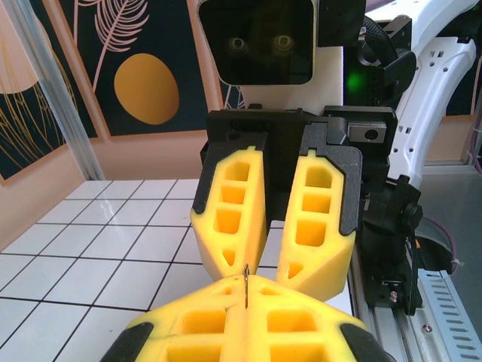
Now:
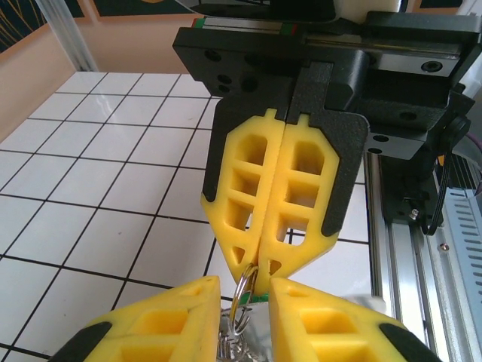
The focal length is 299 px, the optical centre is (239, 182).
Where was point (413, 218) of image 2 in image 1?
[394, 300]
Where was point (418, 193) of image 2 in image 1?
[395, 276]
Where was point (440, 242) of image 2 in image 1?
[422, 323]
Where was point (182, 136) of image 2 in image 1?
[176, 233]
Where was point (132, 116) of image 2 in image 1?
[132, 217]
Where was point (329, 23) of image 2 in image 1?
moved
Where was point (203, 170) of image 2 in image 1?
[195, 263]
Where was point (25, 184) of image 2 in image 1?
[24, 285]
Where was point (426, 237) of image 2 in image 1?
[409, 320]
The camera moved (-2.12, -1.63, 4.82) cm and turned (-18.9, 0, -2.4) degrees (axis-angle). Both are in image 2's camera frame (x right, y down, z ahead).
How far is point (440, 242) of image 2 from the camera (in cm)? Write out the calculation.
In image 1: (422, 323)
Lens distortion: small
Without the rotation = (422, 323) rotated by (18.9, 0, 2.4) degrees = (401, 222)
Parallax in x = 401 - 440 = -39 px
Pixels from centre = 401 - 239 = 162 px
Depth = (focal length × move right - pixels from centre × move ahead) / parallax = (299 × (-2.12) - 162 × 4.82) / (-39) = (-633.88 - 780.84) / (-39) = -1414.72 / (-39) = 36.3 cm
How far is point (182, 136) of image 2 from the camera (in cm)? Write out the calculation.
In image 1: (176, 233)
Lens distortion: small
Without the rotation = (176, 233) rotated by (18.9, 0, 2.4) degrees = (176, 131)
Parallax in x = 176 - 182 = -6 px, too small to triangulate
Depth by eye ≈ 55.7 cm
